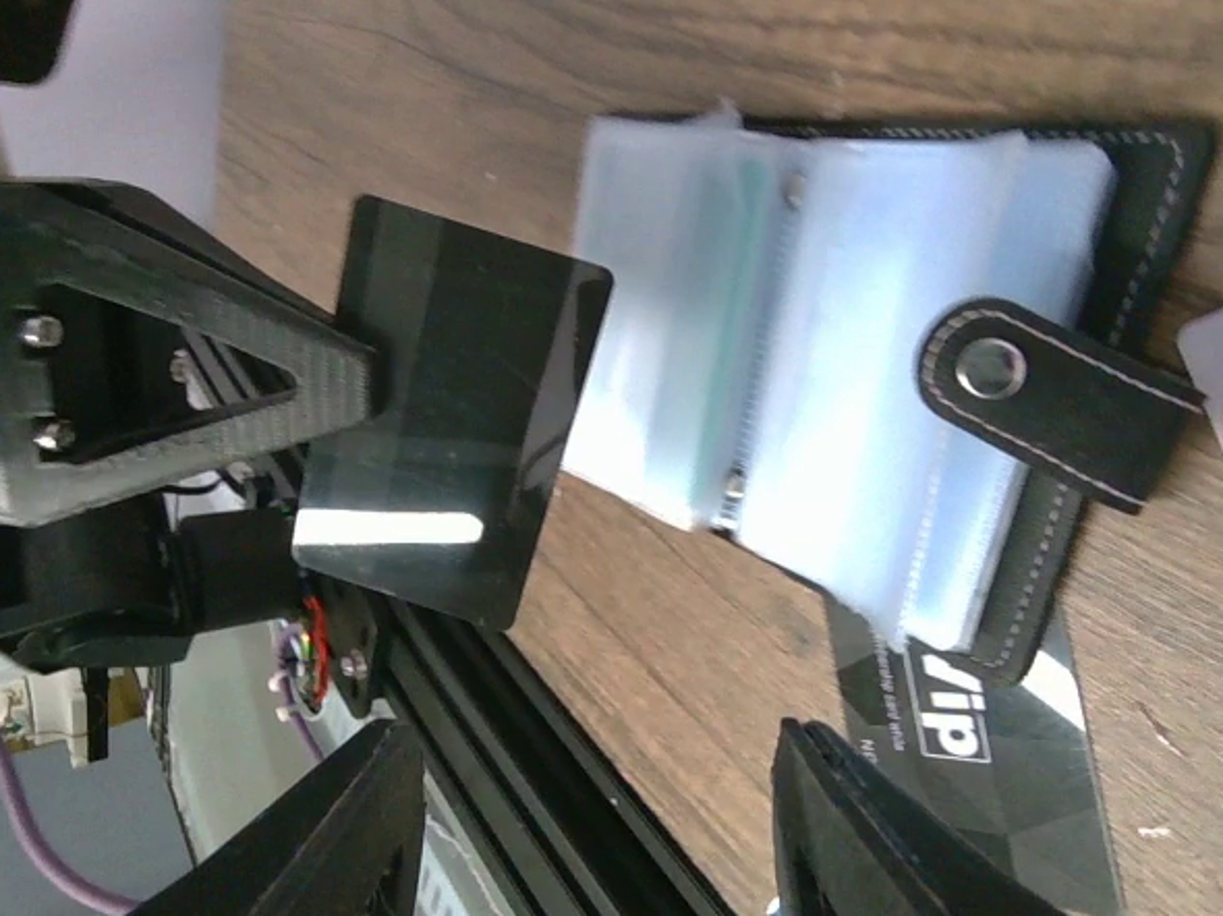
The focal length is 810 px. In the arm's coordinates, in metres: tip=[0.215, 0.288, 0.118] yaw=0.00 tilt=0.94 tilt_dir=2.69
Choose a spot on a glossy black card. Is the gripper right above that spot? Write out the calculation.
Glossy black card: pixel (425, 502)
Where the gripper would land: (1000, 626)
Offset right in the image ≈ -0.086 m
Offset up in the image ≈ 0.022 m
Image right, in the arm's axes = (cos(yaw), sin(yaw)) = (cos(0.00), sin(0.00)) = (1.000, 0.000)
Image up, in the arm's axes = (-sin(yaw), cos(yaw)) = (0.000, 1.000)
Move = offset right * image right + offset up * image up = -0.086 * (1.000, 0.000) + 0.022 * (0.000, 1.000) = (-0.086, 0.022) m
Target = tip + move = (0.215, 0.288) + (-0.086, 0.022) = (0.129, 0.310) m
Length of the move = sqrt((-0.086)^2 + 0.022^2) = 0.089 m
Lined up (within 0.02 m)? 0.089 >= 0.02, so no
